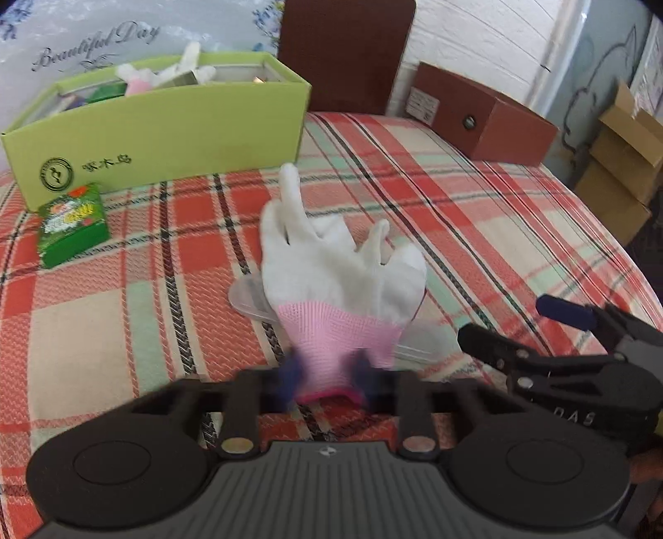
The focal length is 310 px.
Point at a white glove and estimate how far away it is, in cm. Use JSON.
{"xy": [337, 302], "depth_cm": 17.4}
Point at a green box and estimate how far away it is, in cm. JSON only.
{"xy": [228, 124], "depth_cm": 22.3}
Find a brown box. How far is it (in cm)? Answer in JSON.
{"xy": [489, 126], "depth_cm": 36.4}
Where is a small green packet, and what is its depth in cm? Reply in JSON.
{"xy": [74, 225], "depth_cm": 16.3}
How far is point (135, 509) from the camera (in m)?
0.035
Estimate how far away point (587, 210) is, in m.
0.477
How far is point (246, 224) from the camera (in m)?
0.224
